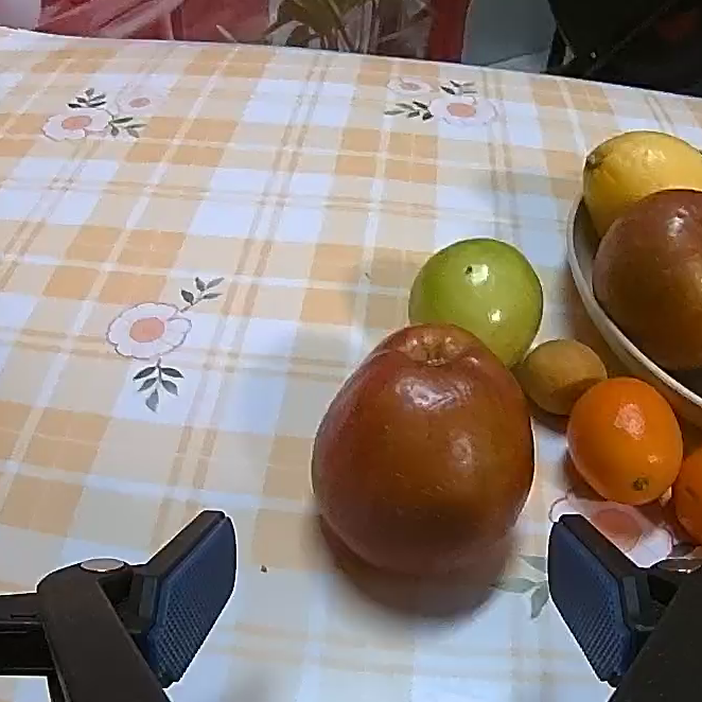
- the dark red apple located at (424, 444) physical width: 5.6 cm
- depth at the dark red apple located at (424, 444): 18.9 cm
